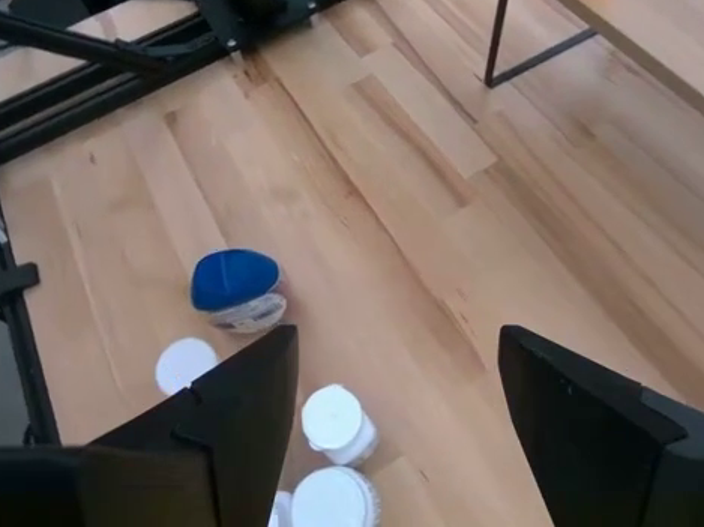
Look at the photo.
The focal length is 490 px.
What is the remaining forward travel for the fingers to reach the white cap at (186, 361)? A rough figure will do. Don't use digits.
twenty-one centimetres
Is the gripper currently to the right of the white cap at (186, 361), so that it must move left? Yes or no?
yes
From the hand camera, give the white cap at (186, 361)'s vertical offset from the gripper centerline. A rough figure will do. Don't use digits.
fourteen centimetres down
